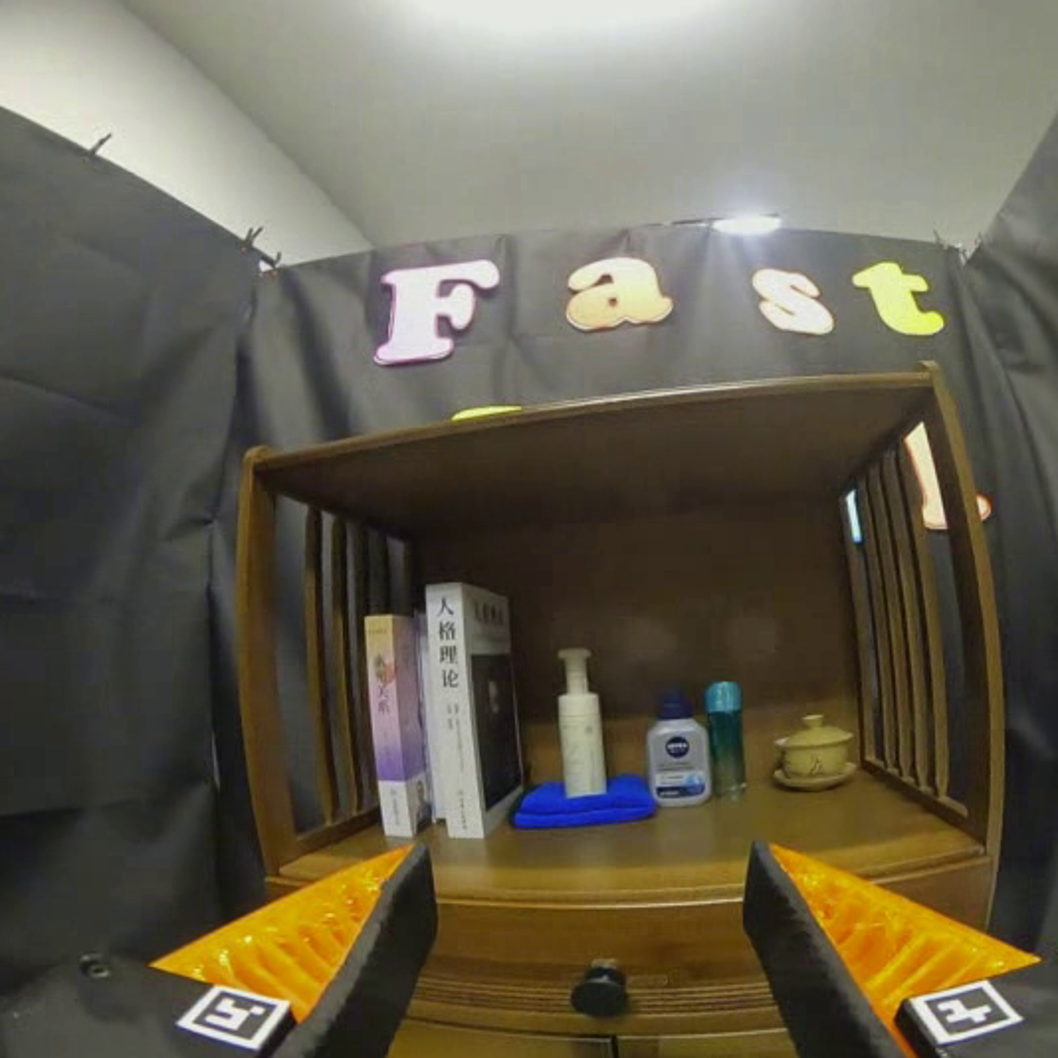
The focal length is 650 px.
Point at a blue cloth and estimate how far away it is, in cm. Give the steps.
Location: (625, 801)
Edge pixels: (518, 808), (650, 795)
Span in pixels = sqrt((650 - 518)^2 + (808 - 795)^2) = 133 px
True span ≈ 12.8 cm
Distance = focal length * true span / span in pixels = 650 * 12.8 / 133 = 62.6 cm
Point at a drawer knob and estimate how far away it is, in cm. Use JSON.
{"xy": [597, 999], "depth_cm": 34.4}
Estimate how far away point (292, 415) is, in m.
1.240
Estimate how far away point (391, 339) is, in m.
1.379
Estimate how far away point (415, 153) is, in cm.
209.0
